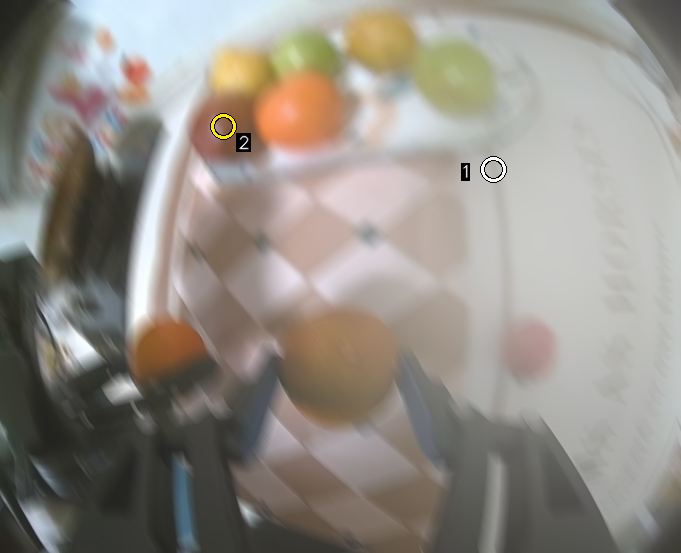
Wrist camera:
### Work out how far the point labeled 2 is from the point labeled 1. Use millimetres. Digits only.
180

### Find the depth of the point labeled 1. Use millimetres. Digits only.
132

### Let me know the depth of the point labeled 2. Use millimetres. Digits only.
143

